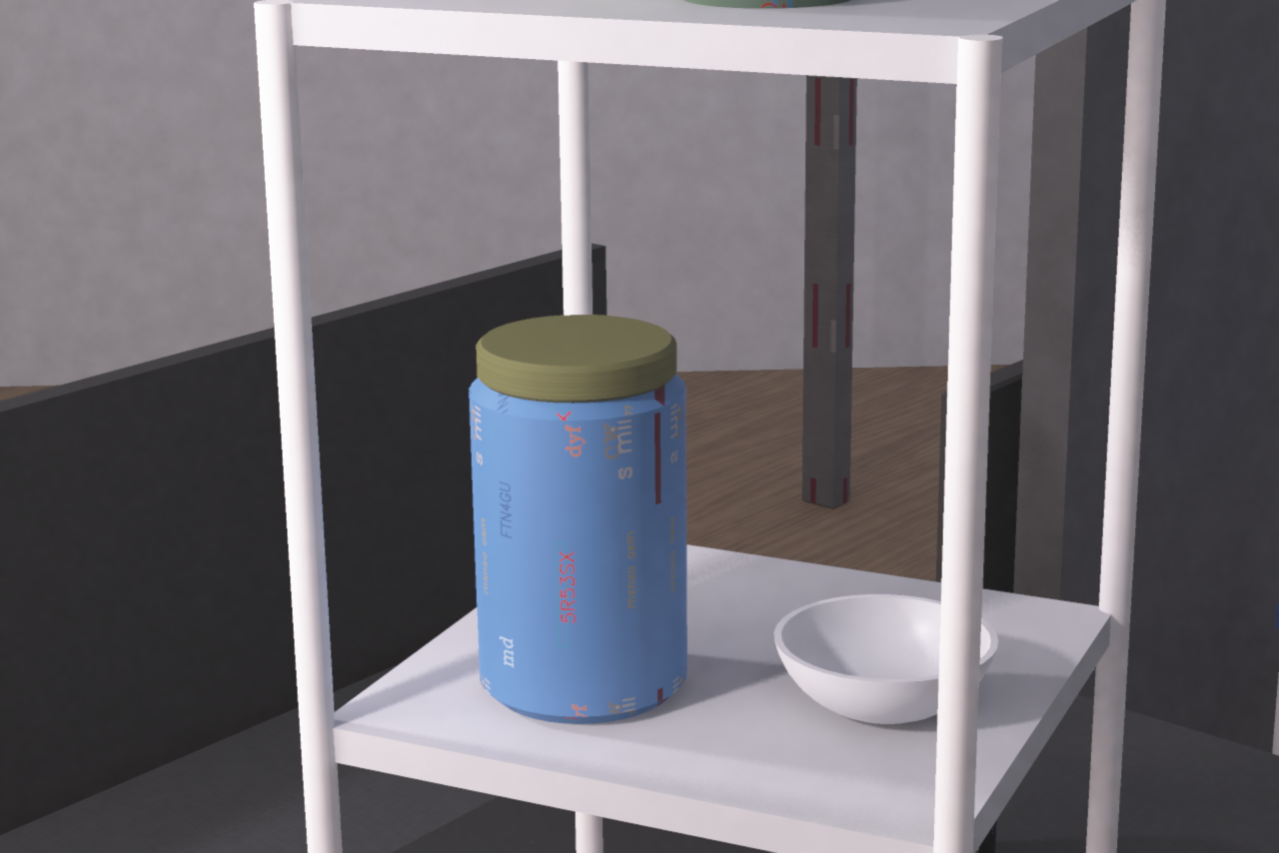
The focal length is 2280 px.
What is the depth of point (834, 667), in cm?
94.7
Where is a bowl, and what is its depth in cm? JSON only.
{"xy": [870, 651], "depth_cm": 95.6}
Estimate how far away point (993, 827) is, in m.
1.374
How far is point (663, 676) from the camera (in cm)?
91.8
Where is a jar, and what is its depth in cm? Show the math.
Position in the image: (580, 516)
Edges: (575, 314), (585, 723)
Apparent span = √((585 − 575)² + (723 − 314)²) = 409 px
True span ≈ 16.5 cm
Distance from the camera = focal length × true span / apparent span = 2280 × 16.5 / 409 = 92.0 cm
